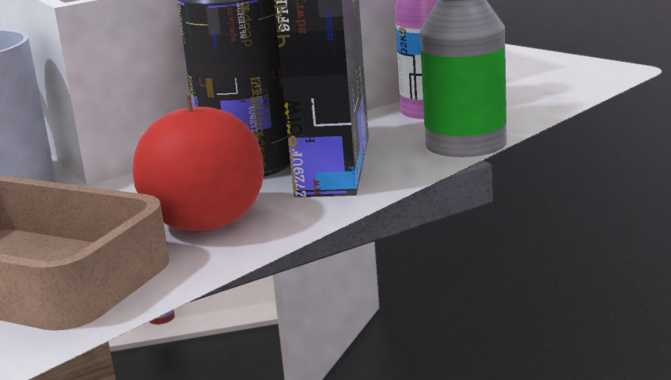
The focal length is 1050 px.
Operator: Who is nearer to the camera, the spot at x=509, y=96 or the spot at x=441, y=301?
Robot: The spot at x=509, y=96
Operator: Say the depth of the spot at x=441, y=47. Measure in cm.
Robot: ~67.0 centimetres
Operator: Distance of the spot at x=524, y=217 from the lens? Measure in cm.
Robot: ~257.0 centimetres
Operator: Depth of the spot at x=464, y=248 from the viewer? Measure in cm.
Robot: ~243.7 centimetres
